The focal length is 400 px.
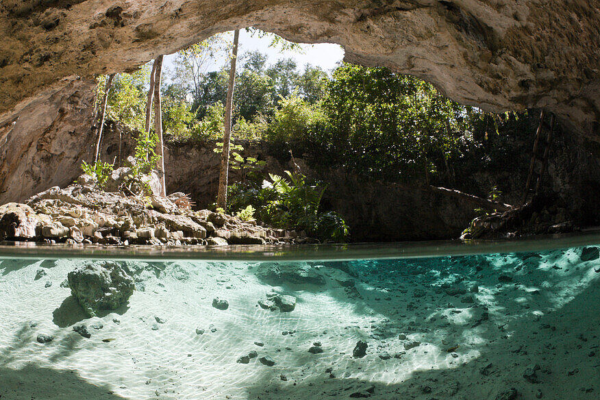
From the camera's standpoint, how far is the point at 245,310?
24.3ft

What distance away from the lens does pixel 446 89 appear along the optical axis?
6.64 metres

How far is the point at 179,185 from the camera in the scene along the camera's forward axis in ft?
50.8

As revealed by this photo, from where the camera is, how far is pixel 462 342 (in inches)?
269

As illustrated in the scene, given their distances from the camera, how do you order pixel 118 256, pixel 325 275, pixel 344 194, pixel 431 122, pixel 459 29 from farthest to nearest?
pixel 344 194
pixel 431 122
pixel 325 275
pixel 459 29
pixel 118 256

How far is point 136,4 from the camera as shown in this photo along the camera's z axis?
14.1ft

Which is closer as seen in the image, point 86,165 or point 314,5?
point 314,5

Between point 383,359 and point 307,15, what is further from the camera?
point 383,359

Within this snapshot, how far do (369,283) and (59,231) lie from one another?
7024 millimetres

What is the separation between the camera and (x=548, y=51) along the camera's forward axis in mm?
5519

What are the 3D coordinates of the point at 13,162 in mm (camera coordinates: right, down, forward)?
(-6828, -886, 9262)

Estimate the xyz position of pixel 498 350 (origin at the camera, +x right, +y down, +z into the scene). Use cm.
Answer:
(304, 232, 631)

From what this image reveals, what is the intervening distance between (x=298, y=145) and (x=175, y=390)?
1196 cm

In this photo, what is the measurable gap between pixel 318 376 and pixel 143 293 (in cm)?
343

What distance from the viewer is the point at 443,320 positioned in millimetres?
8152

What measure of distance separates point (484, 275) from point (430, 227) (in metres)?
3.27

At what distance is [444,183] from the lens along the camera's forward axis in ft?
44.6

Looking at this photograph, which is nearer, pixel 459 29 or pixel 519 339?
pixel 459 29

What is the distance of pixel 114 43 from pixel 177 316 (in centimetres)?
434

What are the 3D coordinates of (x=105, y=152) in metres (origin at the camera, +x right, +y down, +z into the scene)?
(-6.82, -1.66, 13.78)

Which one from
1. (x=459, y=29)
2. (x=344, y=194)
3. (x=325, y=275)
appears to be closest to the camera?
(x=459, y=29)

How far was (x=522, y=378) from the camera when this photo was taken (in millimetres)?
5199

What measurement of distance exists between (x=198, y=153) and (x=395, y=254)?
40.4 feet
